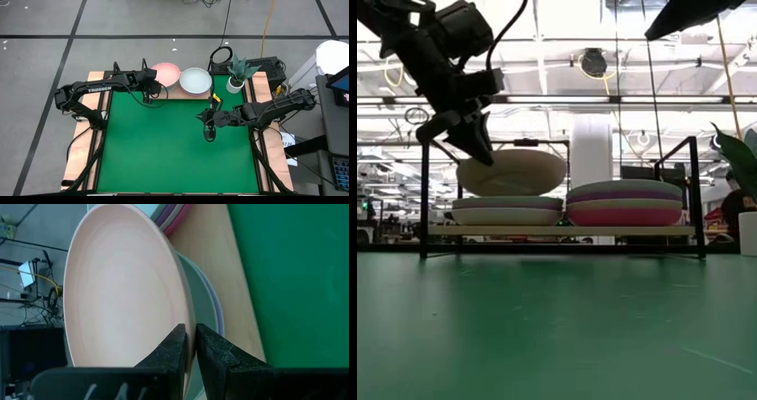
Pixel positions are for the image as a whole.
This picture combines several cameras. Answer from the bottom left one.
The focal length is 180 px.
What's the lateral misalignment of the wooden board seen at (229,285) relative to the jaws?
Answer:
right 47 millimeters
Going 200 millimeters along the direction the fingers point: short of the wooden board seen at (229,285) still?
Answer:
no
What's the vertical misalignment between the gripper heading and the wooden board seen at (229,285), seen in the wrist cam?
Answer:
up 9 millimeters
